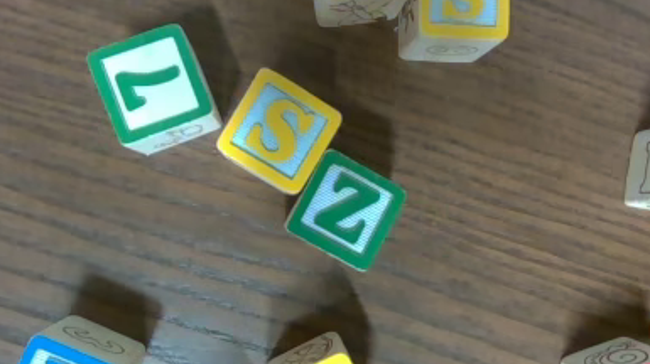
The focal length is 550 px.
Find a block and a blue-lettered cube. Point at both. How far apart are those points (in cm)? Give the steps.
Block: pixel (455, 12), depth: about 17.6 cm
Blue-lettered cube: pixel (80, 363), depth: about 16.7 cm
Gap in the image plane: about 16.0 cm
Depth gap = 17.6 - 16.7 = 0.9 cm
Distance = sqrt(gap in the image plane^2 + depth gap^2) = sqrt(16.0^2 + 0.9^2) = 16.0 cm
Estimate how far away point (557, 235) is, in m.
0.216
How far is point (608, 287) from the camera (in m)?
0.220
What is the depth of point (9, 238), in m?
0.191
